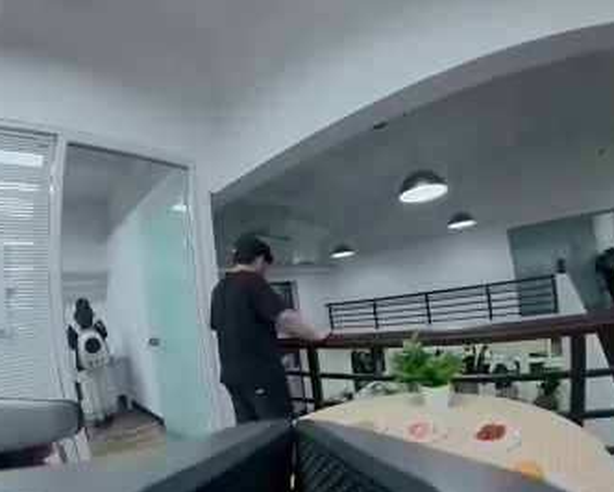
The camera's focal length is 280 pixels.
Looking at pixel <496, 452> and pixel <300, 63>, the camera sits closer to pixel <496, 452>.
The range from the camera to the plates @ <492, 430> is 0.6 m.
From the lens, pixel <178, 245> is about 2.1 m away.
Seen from the camera, pixel <167, 137> lies at a depth of 2.0 m.
In the real scene, pixel <106, 420> and the plates @ <492, 430> are separated by 4.1 m, point to point.
